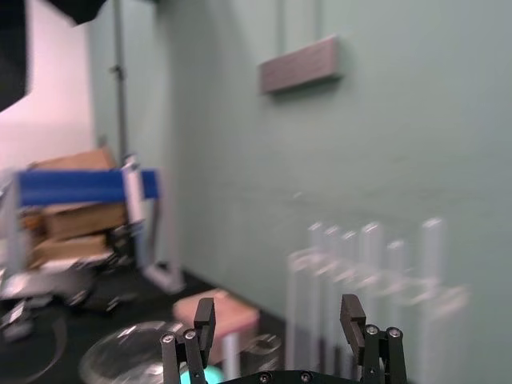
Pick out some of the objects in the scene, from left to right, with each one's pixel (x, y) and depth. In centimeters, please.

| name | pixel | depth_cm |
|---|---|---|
| cardboard box | [52, 250] | 159.0 |
| cardboard box | [64, 221] | 169.2 |
| clear glass bowl | [132, 354] | 30.5 |
| clear test tube | [298, 272] | 33.0 |
| clear test tube | [316, 237] | 32.4 |
| gray wall box | [316, 62] | 74.9 |
| clear test tube | [370, 254] | 26.8 |
| clear test tube | [396, 251] | 25.0 |
| clear test tube | [433, 234] | 23.5 |
| clear test tube | [451, 307] | 23.1 |

